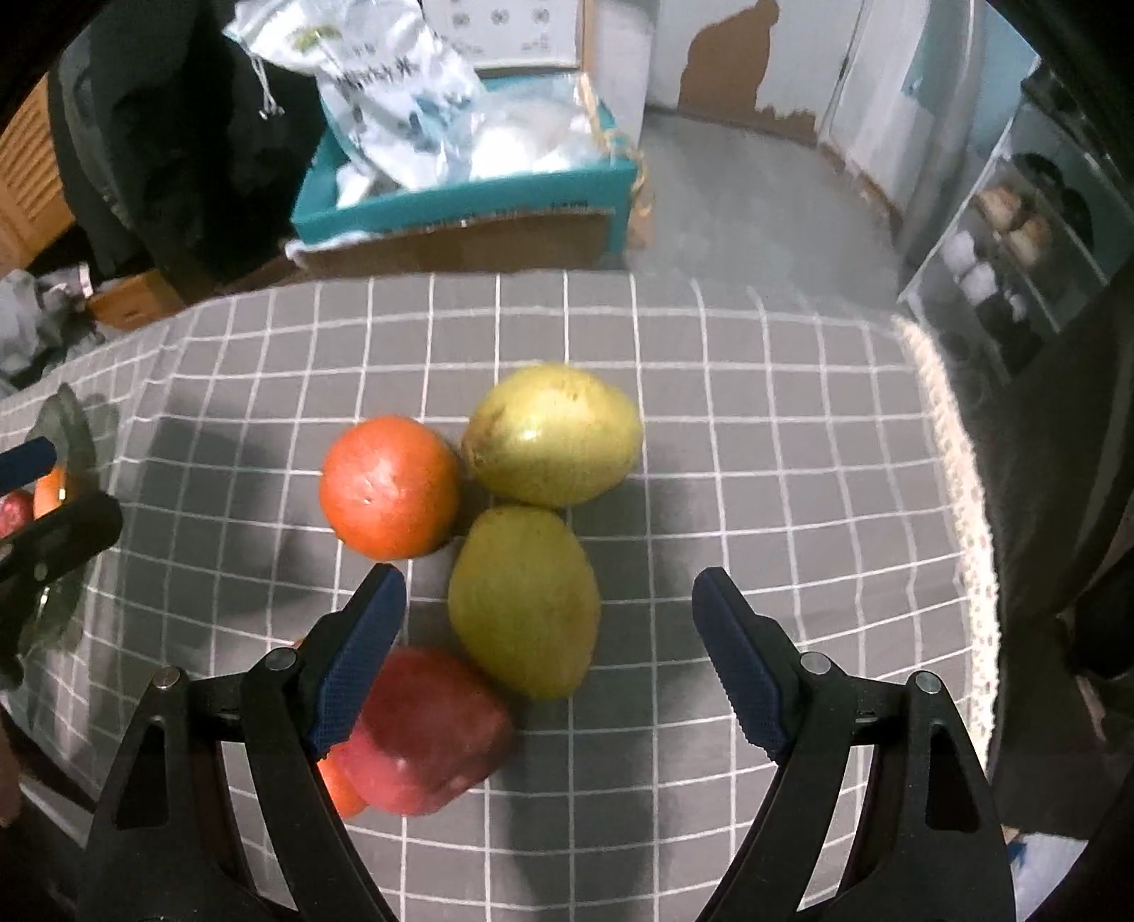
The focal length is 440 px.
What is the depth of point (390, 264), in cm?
41.5
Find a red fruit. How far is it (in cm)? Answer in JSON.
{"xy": [434, 731], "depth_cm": 12.3}
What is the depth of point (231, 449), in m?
0.224
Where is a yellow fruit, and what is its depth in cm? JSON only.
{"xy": [521, 587], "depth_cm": 15.4}
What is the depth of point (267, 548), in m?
0.208
